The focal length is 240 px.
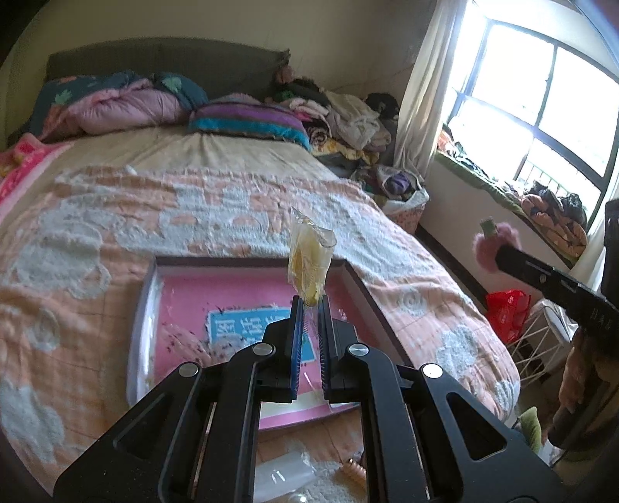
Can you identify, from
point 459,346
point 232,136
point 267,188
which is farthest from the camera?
point 232,136

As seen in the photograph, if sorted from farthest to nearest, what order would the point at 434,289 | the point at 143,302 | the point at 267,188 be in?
the point at 267,188
the point at 434,289
the point at 143,302

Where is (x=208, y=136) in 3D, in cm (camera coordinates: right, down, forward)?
(-44.6, -49.1, 91.3)

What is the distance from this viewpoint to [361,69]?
1.87 metres

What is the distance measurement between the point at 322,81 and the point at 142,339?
2.35 metres

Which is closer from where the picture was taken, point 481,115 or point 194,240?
point 194,240

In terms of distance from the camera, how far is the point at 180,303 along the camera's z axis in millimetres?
272

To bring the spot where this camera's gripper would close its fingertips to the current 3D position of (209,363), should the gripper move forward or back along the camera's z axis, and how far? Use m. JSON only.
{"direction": "forward", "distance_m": 0.069}

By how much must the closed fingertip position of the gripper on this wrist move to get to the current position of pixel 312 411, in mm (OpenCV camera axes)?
(4, 138, 76)

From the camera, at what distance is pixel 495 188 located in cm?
121.9

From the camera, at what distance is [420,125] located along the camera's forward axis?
1524 mm

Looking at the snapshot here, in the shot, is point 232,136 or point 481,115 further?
point 481,115

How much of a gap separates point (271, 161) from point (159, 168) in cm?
41.0

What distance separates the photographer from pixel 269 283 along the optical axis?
13.73 inches

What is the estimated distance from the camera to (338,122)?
5.062 feet

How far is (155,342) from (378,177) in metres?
1.57

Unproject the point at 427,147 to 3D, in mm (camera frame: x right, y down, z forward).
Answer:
(914, -758, 1563)

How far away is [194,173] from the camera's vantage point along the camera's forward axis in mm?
559

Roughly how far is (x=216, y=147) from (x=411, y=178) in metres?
1.31

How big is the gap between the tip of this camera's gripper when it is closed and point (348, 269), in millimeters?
263

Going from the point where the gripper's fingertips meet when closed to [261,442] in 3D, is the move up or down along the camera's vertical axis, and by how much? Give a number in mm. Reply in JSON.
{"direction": "down", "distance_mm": 154}

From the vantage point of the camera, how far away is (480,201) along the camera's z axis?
4.381 ft

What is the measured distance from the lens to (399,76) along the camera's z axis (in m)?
1.61

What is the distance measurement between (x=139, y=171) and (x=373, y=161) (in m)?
1.64

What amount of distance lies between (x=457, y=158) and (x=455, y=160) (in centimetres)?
9.9

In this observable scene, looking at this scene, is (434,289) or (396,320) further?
(434,289)

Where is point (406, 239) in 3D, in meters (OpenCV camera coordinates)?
(0.264, -0.019, 0.607)
